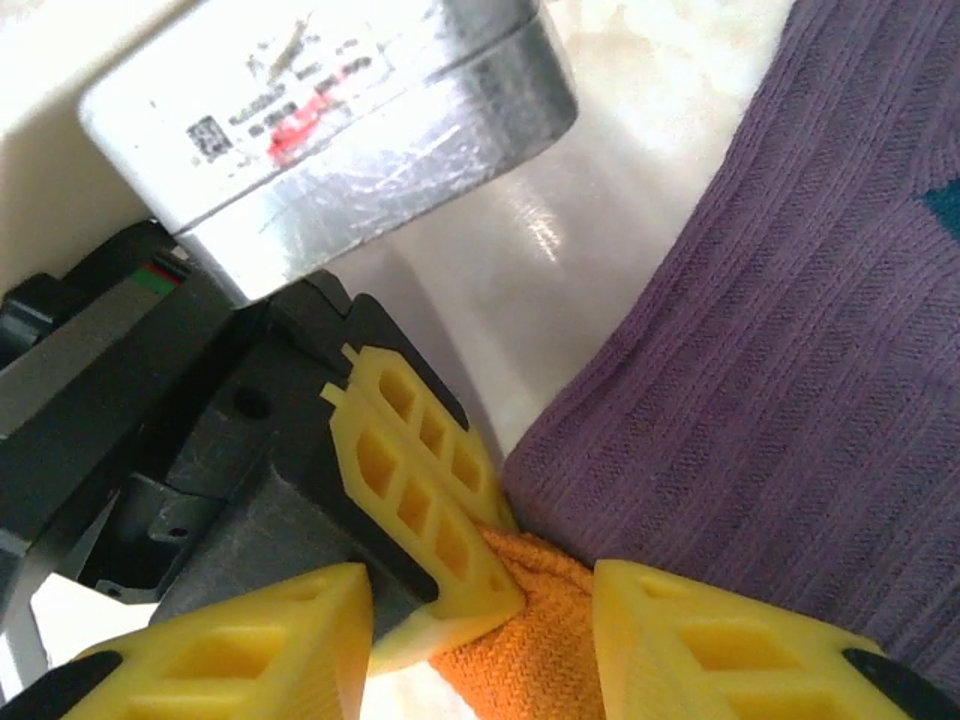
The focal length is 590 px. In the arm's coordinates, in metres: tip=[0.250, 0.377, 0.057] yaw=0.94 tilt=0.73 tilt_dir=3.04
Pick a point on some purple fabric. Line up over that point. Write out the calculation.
Purple fabric: pixel (755, 443)
Where the gripper would land: (546, 559)
Error right in the image: about 0.041 m
Error up in the image: about 0.023 m
Image right, in the arm's axes = (cos(yaw), sin(yaw)) = (cos(0.94), sin(0.94)) = (0.590, 0.808)
Image up, in the arm's axes = (-sin(yaw), cos(yaw)) = (-0.808, 0.590)
Move = error right * image right + error up * image up = 0.041 * (0.590, 0.808) + 0.023 * (-0.808, 0.590) = (0.006, 0.047) m
Target = tip + move = (0.250, 0.377) + (0.006, 0.047) = (0.256, 0.424) m
Distance to move = sqrt(0.006^2 + 0.047^2) = 0.047 m
Lined up before the move (within 0.02 m)? 0.047 >= 0.02, so no
